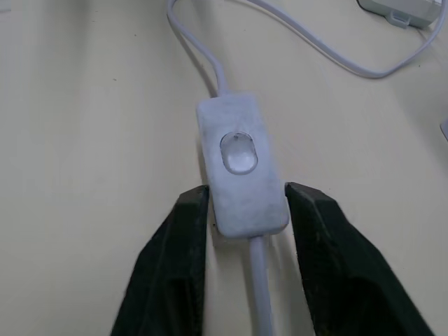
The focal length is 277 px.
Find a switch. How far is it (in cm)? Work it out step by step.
Location: (241, 172)
Edges: (222, 156), (254, 150)
Size in pixels = √((254 − 222)² + (156 − 150)²) = 33 px
True size ≈ 1.2 cm
Depth = focal length × true size ÷ size in pixels = 277 × 1.2 ÷ 33 = 10.1 cm
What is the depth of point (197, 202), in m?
0.079
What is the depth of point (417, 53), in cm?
23.9
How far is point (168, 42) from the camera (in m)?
0.166
